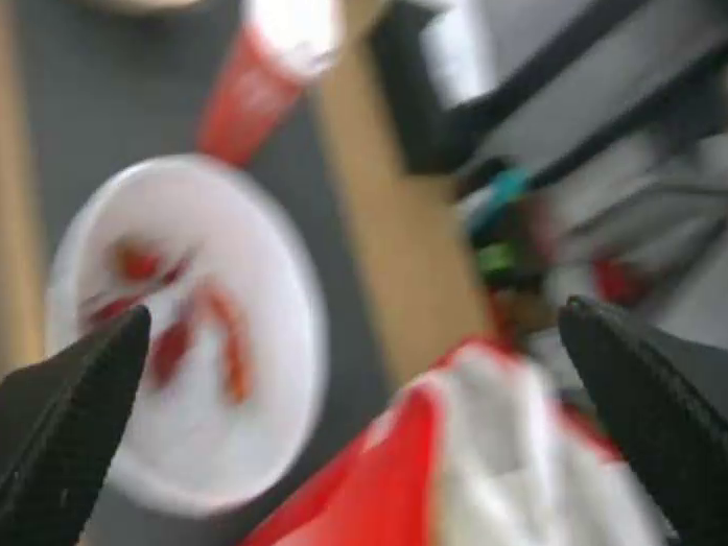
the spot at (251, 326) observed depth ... 54.4 cm.
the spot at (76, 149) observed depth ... 47.6 cm.
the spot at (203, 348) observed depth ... 51.4 cm.
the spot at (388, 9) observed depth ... 80.5 cm.
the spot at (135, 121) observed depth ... 53.0 cm.
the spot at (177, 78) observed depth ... 58.6 cm.
